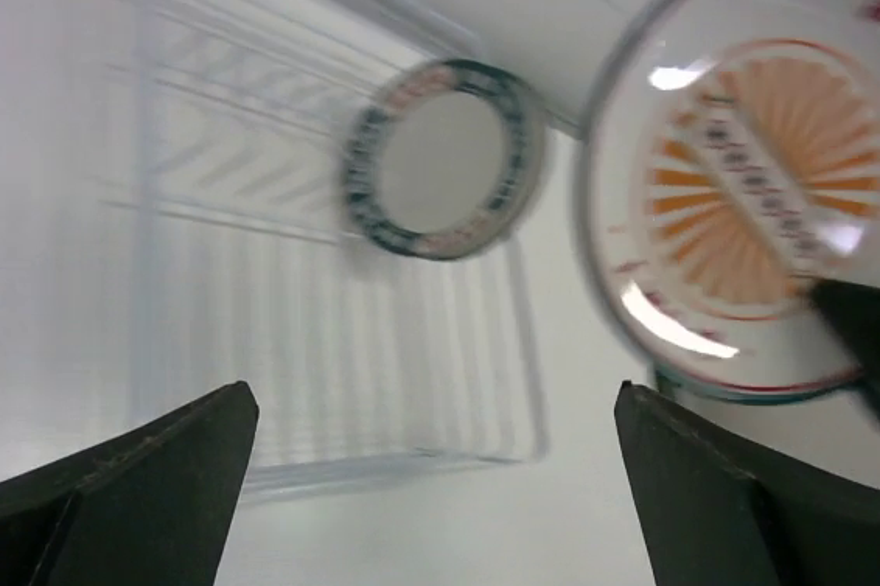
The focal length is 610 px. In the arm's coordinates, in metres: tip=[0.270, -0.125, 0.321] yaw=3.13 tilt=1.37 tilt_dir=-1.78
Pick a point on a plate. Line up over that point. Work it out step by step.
Plate: pixel (445, 149)
Where the gripper would land: (70, 511)
Gap right in the picture ~ 0.195 m
Gap up in the picture ~ 0.310 m
Picture right, in the arm's axes = (cos(yaw), sin(yaw)) = (cos(3.13), sin(3.13)) = (-1.000, 0.012)
Picture up, in the arm's axes = (-sin(yaw), cos(yaw)) = (-0.012, -1.000)
Move = gap right * picture right + gap up * picture up = 0.195 * (-1.000, 0.012) + 0.310 * (-0.012, -1.000) = (-0.199, -0.308) m
New position = tip + move = (0.270, -0.125) + (-0.199, -0.308) = (0.071, -0.433) m
Length of the move = sqrt((-0.199)**2 + (-0.308)**2) = 0.367 m
Lined up before moving (within 0.02 m)? 0.367 >= 0.02, so no
